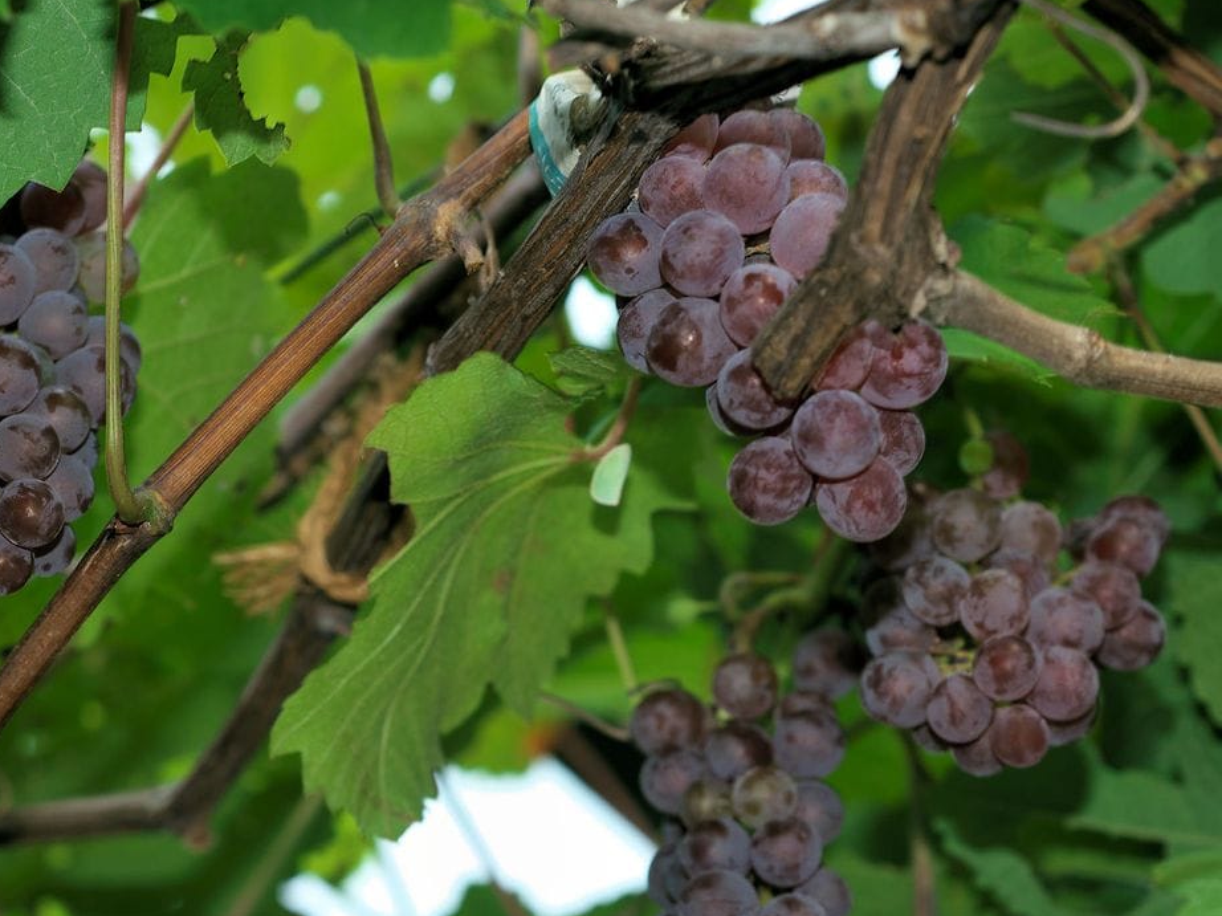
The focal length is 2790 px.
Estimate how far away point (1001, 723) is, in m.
0.646
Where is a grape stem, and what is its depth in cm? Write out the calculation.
Position in the image: (115, 226)
Edges: (119, 5), (130, 521)
Size in the image = √((130 - 119)² + (521 - 5)²) = 516 px
Physical size ≈ 10.9 cm
Distance from the camera = focal length × physical size / size in the image = 2790 × 10.9 / 516 = 58.9 cm
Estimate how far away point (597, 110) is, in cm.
58.2
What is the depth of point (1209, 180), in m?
0.721
